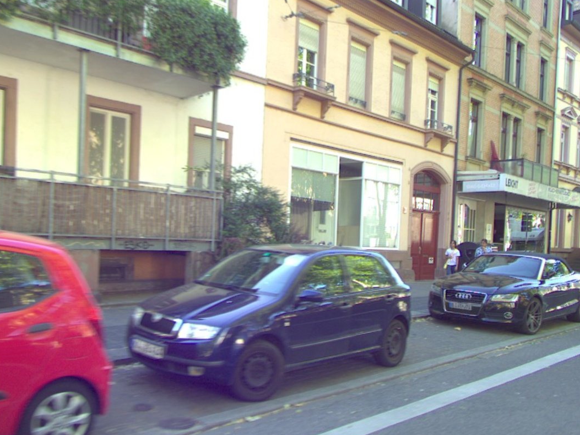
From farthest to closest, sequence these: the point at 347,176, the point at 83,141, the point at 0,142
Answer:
the point at 347,176, the point at 83,141, the point at 0,142

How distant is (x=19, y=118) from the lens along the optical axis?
30.8 feet

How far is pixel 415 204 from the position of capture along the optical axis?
66.5 feet

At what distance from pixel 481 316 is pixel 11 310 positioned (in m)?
8.65

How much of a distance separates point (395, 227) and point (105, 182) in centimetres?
1092

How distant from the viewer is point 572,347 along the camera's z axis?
903 centimetres

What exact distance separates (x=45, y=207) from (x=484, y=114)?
19697mm

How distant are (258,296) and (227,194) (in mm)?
8029

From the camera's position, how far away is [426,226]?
824 inches

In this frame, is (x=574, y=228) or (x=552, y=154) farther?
(x=574, y=228)

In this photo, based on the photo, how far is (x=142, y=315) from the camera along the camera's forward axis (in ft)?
17.6

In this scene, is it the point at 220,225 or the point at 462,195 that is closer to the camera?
the point at 220,225

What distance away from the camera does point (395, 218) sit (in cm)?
1899

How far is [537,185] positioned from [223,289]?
20072mm

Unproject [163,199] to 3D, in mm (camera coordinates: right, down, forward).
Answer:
(-2364, -324, 10016)

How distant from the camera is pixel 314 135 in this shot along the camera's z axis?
15658mm

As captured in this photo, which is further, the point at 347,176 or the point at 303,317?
the point at 347,176

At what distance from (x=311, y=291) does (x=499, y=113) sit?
814 inches

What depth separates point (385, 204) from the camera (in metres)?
18.5

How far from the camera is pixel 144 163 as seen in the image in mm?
11424

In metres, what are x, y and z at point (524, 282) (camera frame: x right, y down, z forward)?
(4.09, 1.13, 10.40)

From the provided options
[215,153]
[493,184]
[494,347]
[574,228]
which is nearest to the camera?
[494,347]

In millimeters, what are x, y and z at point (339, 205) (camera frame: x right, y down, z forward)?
(1388, -338, 16537)
